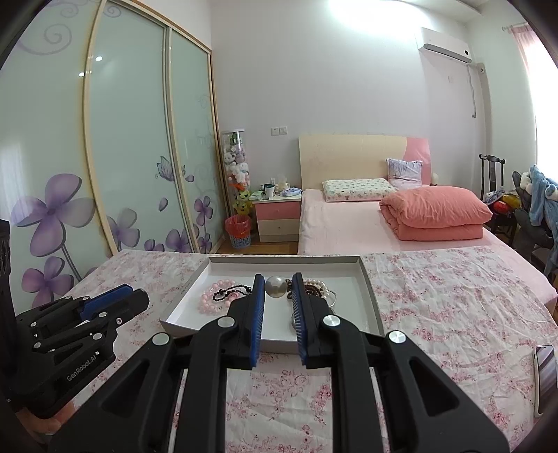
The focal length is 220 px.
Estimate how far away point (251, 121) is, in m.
2.099
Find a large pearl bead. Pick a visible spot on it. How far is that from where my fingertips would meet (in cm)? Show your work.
Where the fingertips would meet: pixel (280, 285), depth ≈ 12.9 cm
Large pearl bead: pixel (276, 286), depth ≈ 11.9 cm
Forward = object depth - fingertip depth = 11.9 - 12.9 = -1.0 cm
Right of the fingertips ≈ -0.2 cm
Down from the fingertips ≈ -0.2 cm
Total distance = sqrt(forward^2 + right^2 + down^2) = sqrt((-1.0)^2 + (-0.2)^2 + (-0.2)^2) = 1.0 cm
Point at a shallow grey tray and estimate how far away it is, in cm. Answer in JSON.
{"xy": [370, 289], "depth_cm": 31.3}
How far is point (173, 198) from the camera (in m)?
1.479
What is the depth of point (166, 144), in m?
1.366
